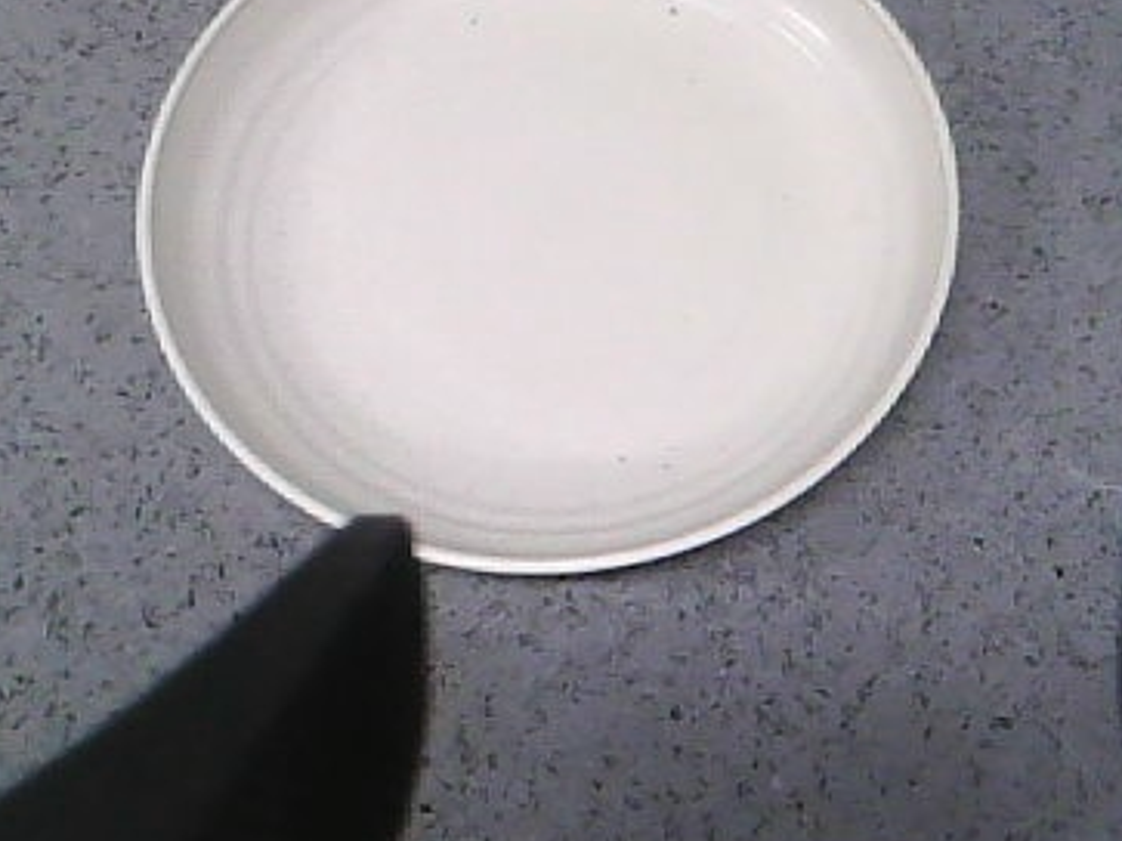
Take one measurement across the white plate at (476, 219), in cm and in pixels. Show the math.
True size ≈ 19.3 cm
Endpoints: (140, 219), (956, 219)
Apparent size = 956 − 140 = 816 px
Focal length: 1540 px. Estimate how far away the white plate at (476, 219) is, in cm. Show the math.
Depth = focal length × true size ÷ apparent size = 1540 × 19.3 ÷ 816 = 36.4 cm
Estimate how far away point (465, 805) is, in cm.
32.8
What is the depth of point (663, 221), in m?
0.393
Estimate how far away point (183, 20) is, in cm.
42.2
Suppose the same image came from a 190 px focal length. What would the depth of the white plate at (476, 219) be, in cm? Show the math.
Depth = focal length × true size ÷ apparent size = 190 × 19.3 ÷ 816 = 4.5 cm
